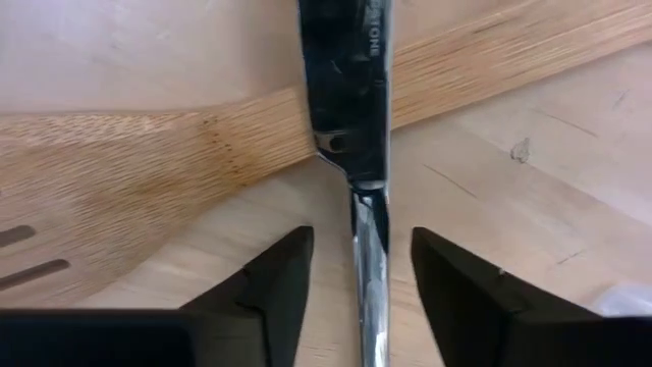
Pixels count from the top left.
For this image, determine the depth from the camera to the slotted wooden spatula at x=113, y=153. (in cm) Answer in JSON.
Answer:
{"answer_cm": 8.8}
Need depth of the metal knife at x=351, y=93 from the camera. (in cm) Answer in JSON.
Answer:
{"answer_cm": 8.4}
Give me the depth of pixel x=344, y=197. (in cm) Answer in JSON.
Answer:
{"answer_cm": 10.3}
